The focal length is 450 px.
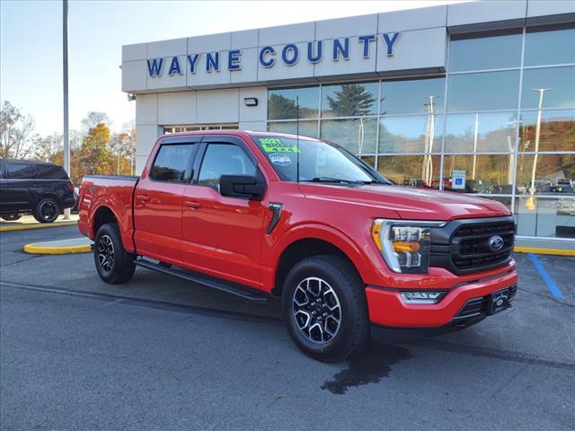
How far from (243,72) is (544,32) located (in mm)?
8397

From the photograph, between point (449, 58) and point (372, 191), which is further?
point (449, 58)

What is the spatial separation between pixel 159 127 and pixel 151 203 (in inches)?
457

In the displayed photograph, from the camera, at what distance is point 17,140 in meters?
53.7

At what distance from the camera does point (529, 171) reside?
11922 mm

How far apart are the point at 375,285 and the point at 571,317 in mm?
3278

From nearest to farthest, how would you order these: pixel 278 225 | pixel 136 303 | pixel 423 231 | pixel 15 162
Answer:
pixel 423 231
pixel 278 225
pixel 136 303
pixel 15 162

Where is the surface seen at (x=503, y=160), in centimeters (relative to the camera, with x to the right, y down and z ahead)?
(585, -150, 1212)

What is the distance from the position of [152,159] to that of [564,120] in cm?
1081

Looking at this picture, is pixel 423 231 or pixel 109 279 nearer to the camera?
pixel 423 231

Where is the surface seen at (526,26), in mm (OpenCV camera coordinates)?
(6222, -4933, 11680)

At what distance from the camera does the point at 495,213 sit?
3680mm

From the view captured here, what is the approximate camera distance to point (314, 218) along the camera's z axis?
3688 mm

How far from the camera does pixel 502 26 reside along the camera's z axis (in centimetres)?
1165

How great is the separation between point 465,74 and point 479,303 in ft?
34.7

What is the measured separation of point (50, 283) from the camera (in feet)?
21.9

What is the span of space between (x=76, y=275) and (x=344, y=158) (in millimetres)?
4824

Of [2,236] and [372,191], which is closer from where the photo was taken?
[372,191]

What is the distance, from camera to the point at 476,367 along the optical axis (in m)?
3.72

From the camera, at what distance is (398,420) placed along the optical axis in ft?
9.43

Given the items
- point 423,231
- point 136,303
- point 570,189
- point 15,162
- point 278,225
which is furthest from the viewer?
point 15,162

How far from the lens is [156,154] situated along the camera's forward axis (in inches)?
225

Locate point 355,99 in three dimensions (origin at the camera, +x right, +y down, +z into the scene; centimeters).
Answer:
(205, -351, 1352)
